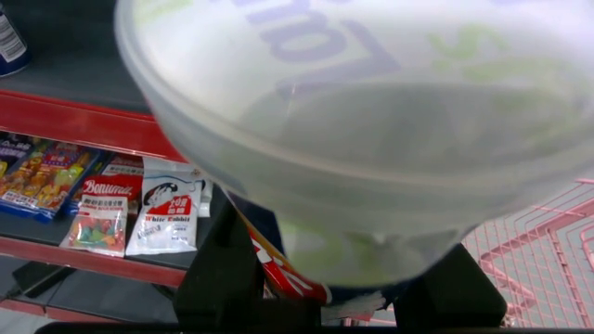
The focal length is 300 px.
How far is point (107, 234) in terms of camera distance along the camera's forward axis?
608 mm

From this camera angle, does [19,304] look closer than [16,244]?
No

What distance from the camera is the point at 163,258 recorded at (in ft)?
1.981

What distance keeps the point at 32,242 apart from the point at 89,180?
0.501 ft

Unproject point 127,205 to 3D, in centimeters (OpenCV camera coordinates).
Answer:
(-34.0, 7.6, 62.7)

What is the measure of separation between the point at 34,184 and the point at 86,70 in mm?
503

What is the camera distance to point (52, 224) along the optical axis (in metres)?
0.621

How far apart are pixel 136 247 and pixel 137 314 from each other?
0.424m

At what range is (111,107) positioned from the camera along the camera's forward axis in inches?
10.80

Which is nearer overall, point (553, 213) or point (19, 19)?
point (19, 19)

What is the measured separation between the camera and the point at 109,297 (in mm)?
916

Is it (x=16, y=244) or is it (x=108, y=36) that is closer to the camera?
(x=108, y=36)

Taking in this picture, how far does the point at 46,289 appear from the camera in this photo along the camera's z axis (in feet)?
3.007

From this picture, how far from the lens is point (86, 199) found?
63.0 cm

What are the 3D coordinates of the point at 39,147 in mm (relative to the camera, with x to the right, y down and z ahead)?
(-588, -50, 706)

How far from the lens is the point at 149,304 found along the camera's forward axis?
910 millimetres

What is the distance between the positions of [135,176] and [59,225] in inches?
6.64

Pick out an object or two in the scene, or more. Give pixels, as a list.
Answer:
- cart (557,250)
